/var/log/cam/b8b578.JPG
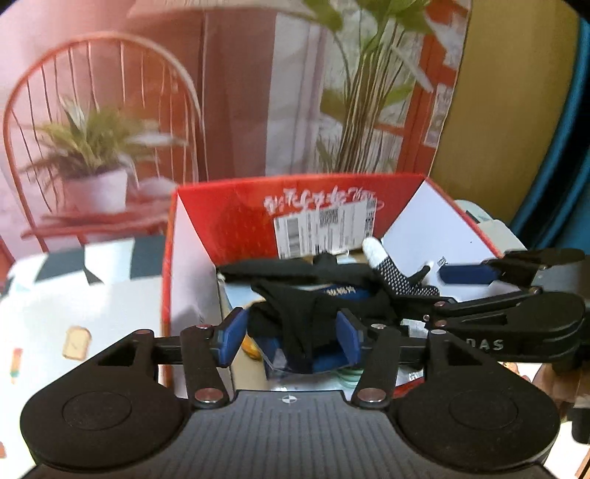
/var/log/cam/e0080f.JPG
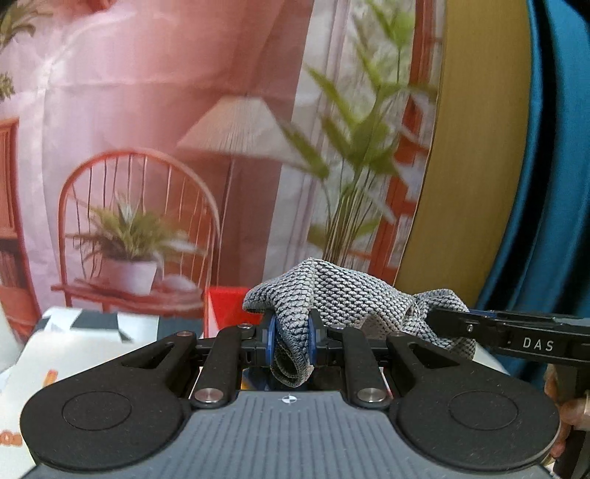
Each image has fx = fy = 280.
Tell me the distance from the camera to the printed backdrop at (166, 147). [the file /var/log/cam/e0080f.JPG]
The printed backdrop at (166, 147) sits about 46.7 centimetres away.
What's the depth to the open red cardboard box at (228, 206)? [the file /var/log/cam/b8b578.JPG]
Approximately 26.7 centimetres.
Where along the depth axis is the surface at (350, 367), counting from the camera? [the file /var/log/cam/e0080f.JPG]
Approximately 7.1 centimetres.
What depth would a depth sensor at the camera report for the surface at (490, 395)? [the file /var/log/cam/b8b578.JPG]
Around 4.7 centimetres.
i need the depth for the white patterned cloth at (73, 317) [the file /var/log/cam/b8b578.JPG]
Somewhere near 24.6 centimetres.
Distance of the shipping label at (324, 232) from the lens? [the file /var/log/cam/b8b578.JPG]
Somewhere near 32.6 centimetres.
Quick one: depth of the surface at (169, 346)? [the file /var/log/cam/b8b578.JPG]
About 8.7 centimetres.
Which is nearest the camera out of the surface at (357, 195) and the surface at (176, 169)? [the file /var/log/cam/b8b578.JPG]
The surface at (357, 195).
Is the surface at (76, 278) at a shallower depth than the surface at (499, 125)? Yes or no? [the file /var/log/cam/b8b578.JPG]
yes
